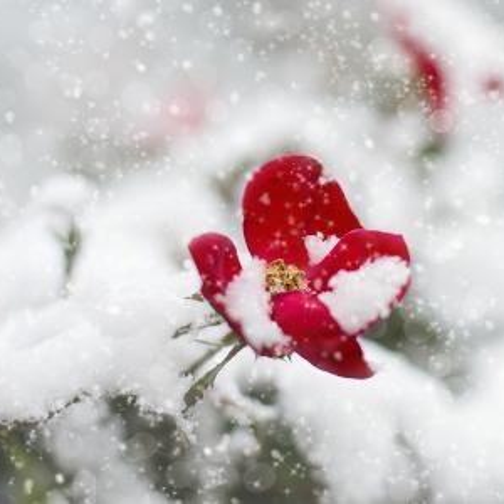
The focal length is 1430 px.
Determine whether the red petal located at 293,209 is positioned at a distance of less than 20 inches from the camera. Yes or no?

Yes

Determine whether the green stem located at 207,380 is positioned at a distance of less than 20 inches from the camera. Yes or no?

Yes

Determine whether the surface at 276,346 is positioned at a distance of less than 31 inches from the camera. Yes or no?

Yes

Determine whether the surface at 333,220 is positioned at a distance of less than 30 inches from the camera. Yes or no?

Yes

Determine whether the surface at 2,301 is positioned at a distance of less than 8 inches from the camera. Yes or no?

No

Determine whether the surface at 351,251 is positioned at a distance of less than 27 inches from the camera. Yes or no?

Yes

